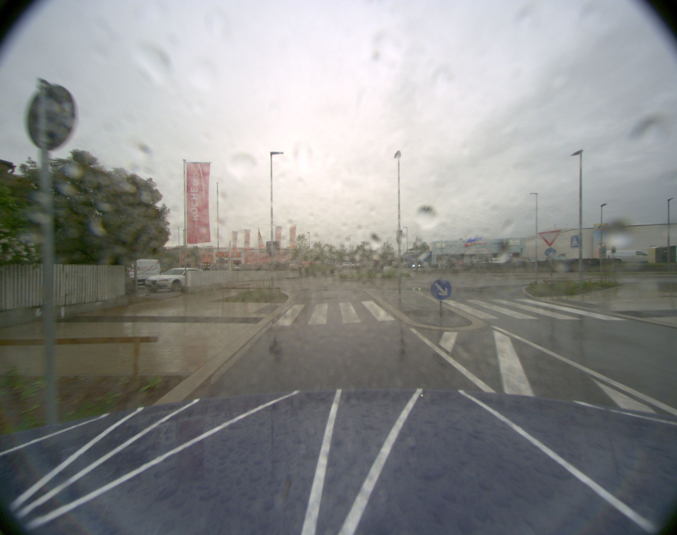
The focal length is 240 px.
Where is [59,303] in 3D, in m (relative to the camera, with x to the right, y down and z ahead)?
(-8.54, 1.02, 7.23)

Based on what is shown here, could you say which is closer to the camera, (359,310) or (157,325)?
(157,325)

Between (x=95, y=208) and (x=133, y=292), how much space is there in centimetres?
654

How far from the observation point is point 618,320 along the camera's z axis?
21.1 ft

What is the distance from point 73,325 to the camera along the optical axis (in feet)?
22.5

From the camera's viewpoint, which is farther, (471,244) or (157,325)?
(471,244)

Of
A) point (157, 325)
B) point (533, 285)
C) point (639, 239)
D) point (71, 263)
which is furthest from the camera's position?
point (639, 239)

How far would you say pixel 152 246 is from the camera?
914cm

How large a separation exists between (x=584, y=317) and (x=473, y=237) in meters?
52.9

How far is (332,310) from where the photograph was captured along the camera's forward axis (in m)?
9.33

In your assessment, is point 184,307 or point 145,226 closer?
point 145,226

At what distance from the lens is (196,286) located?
1451 centimetres

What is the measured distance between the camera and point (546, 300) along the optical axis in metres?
9.67

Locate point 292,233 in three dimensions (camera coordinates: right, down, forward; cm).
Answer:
(-892, -676, 4450)

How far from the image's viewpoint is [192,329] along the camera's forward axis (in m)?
6.59

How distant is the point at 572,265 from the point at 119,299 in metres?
44.7

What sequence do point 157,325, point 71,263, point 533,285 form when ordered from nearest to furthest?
point 157,325 → point 71,263 → point 533,285

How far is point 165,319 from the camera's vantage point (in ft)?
25.4

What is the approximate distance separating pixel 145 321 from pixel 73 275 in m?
2.94

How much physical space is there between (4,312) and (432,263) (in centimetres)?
5844

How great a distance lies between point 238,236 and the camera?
50.8 metres

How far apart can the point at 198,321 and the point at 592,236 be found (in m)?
61.0

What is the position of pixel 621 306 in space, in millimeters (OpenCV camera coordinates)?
(9399, 1220, 7942)
